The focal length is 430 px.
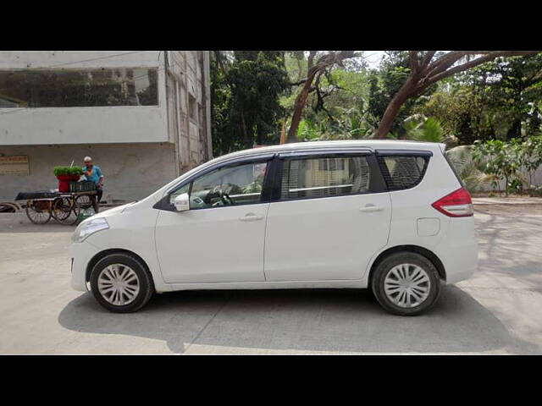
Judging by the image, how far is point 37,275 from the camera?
6500 millimetres

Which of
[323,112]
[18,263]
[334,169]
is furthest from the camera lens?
[323,112]

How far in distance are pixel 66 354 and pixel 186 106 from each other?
18.7 m

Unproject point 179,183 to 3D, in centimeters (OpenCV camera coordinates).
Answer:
(-101, -21, 475)

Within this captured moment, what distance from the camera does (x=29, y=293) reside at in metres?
5.59

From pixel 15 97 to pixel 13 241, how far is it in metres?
10.0

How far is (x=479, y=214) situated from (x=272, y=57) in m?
16.1

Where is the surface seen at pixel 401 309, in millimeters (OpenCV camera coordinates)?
(1361, 1114, 4465)

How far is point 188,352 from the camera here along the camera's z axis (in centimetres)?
377

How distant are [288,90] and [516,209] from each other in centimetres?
1593

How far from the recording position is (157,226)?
4.64 m

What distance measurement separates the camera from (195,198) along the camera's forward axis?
187 inches

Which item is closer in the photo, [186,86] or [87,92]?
[87,92]

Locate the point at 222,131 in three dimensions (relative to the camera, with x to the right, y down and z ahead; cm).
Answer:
(-320, -470, 2819)

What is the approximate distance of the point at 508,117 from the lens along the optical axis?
21.8 meters

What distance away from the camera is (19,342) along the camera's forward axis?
159 inches

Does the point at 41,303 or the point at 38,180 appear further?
the point at 38,180

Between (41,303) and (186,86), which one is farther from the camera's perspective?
(186,86)

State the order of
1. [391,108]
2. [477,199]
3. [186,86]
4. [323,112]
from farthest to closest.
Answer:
1. [323,112]
2. [186,86]
3. [477,199]
4. [391,108]

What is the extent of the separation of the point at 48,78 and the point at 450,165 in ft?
55.2

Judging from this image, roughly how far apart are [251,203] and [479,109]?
2197cm

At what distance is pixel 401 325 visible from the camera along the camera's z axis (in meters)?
4.27

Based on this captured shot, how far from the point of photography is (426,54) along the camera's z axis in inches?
540
